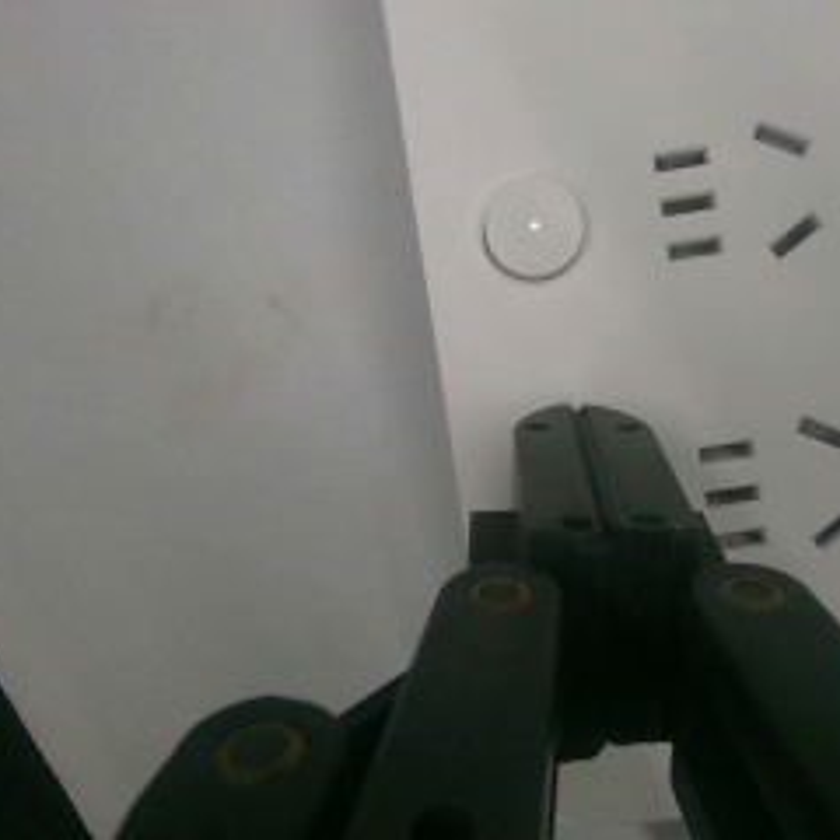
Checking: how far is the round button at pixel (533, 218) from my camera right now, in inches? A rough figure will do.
Looks like 4 in.
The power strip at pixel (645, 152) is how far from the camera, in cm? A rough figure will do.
Roughly 11 cm.
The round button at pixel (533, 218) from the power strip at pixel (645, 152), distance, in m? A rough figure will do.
It's about 0.02 m.
